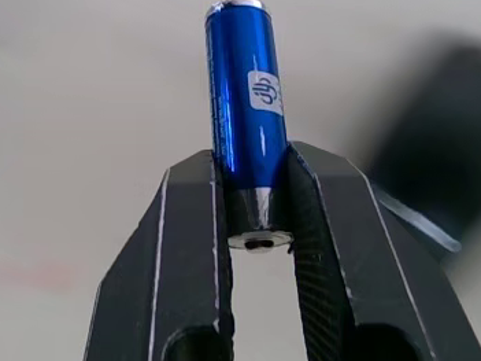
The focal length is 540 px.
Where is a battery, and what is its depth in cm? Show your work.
Pixel: (248, 126)
Edges: (212, 125), (284, 121)
Size in pixels = sqrt((284 - 212)**2 + (125 - 121)**2) = 72 px
True size ~ 1.3 cm
Distance from the camera = focal length * true size / size in pixels = 540 * 1.3 / 72 = 9.8 cm
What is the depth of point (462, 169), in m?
0.17
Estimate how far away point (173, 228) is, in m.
0.07
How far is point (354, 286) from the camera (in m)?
0.06
